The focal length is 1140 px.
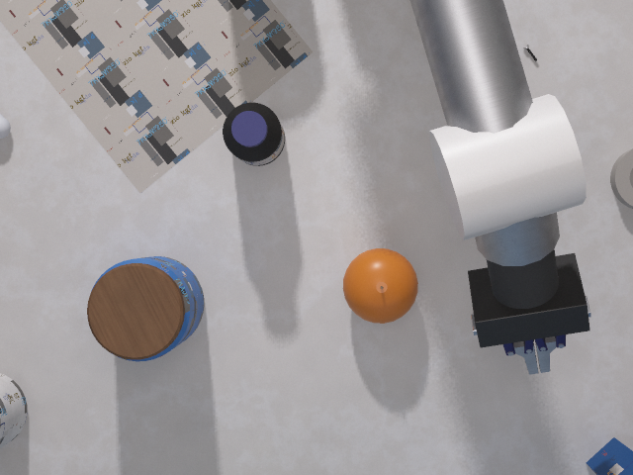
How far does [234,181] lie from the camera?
3.517 ft

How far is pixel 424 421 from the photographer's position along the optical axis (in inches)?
42.10

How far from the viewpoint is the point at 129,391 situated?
1.075 metres

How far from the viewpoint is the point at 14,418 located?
102.8 cm

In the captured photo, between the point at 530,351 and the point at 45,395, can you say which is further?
the point at 45,395

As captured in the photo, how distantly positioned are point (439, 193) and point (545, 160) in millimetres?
292

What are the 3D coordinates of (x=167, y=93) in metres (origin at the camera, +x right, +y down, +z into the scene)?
(-0.140, -0.135, 1.073)

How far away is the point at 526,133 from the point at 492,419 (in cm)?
37.4

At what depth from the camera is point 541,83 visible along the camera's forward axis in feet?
3.497

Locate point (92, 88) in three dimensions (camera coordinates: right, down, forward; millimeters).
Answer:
(-211, -140, 1074)

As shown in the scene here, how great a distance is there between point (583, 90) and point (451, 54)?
31.7 cm

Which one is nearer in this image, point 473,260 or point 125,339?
point 125,339

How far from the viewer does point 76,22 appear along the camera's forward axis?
107.4cm

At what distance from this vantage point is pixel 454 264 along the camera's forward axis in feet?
3.505

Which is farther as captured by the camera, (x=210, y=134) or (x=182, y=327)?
(x=210, y=134)

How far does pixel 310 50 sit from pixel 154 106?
0.155 metres

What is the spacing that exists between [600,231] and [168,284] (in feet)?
1.342

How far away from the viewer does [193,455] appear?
107.4 cm

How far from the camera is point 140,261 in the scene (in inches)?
37.95

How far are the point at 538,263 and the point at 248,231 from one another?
31.8 centimetres

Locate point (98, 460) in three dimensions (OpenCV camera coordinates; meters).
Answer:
(-0.206, 0.211, 1.076)
